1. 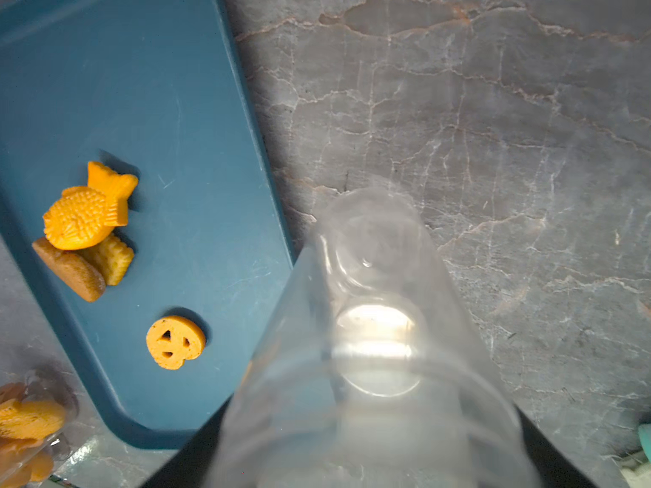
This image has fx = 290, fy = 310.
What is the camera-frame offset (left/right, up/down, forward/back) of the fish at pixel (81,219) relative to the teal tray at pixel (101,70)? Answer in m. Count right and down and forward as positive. [-0.019, 0.084, 0.007]
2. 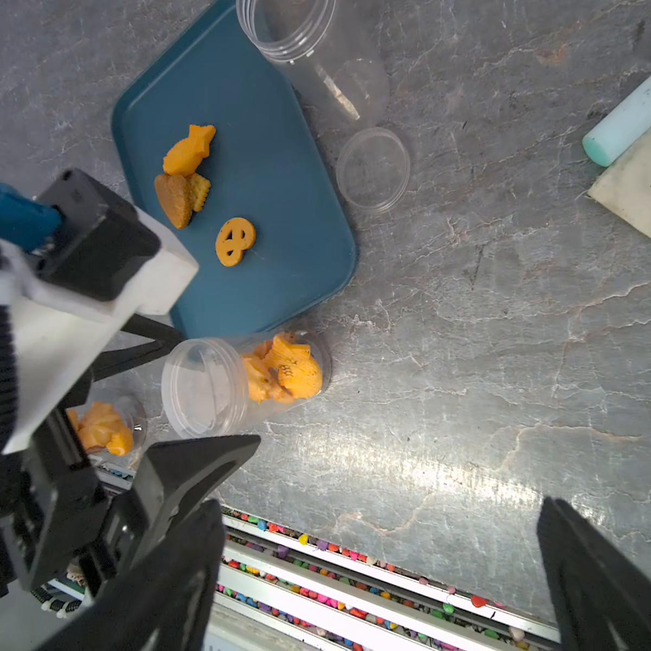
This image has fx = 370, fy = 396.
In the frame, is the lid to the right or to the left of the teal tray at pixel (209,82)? right
